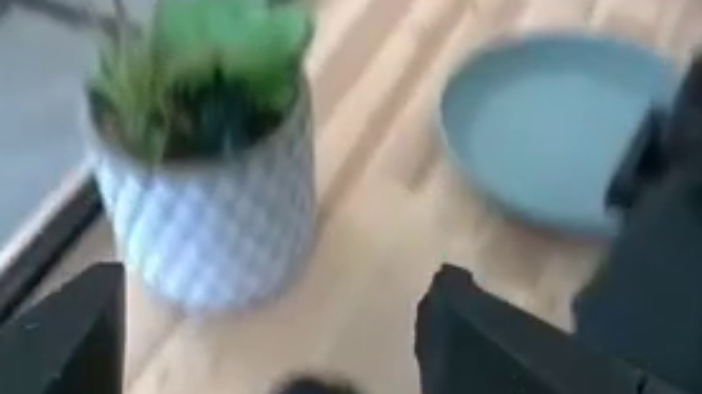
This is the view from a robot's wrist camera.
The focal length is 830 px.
- What distance separates the point at (375,291) from the point at (588,92) in millimetres?
= 241
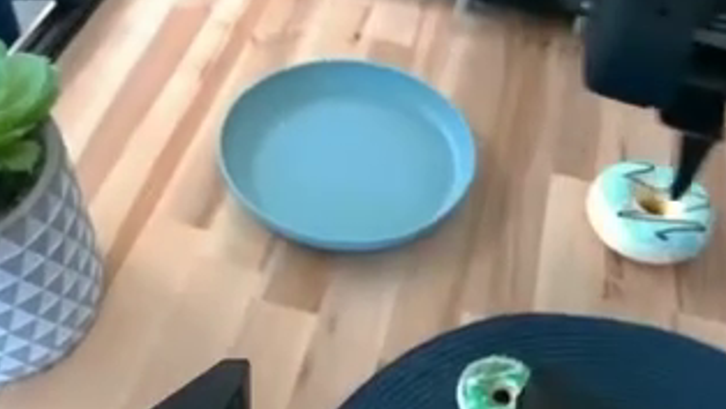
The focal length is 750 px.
- What distance separates the point at (306,114) from the point at (678,213) in millimetres?
= 283
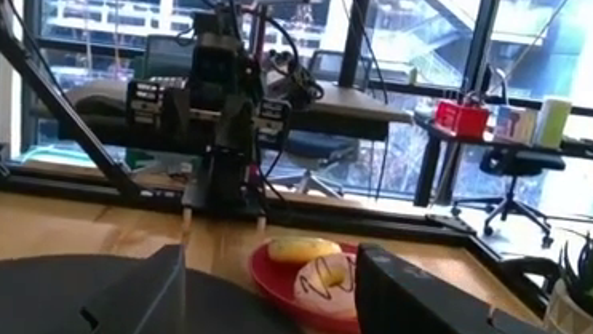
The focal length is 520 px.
- What distance separates the point at (176,64) from the point at (218,229) in millimetres?
= 2077
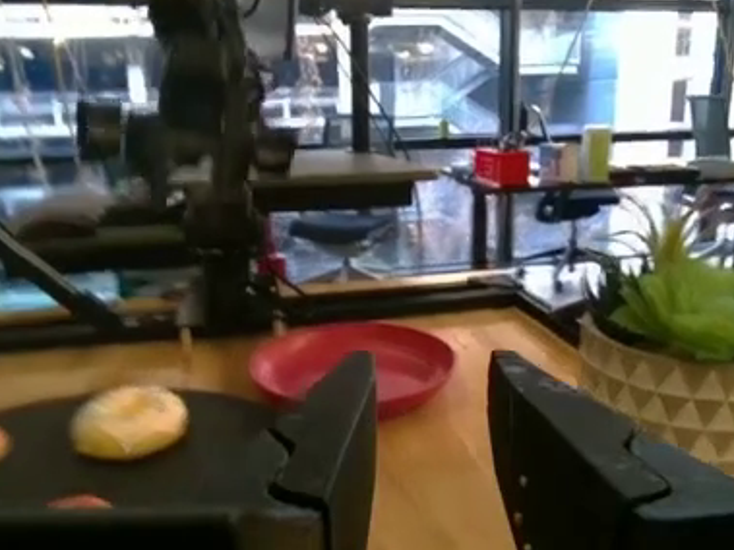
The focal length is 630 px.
- What distance separates the point at (117,90) from the point at (16,20) in millimetres?
= 497
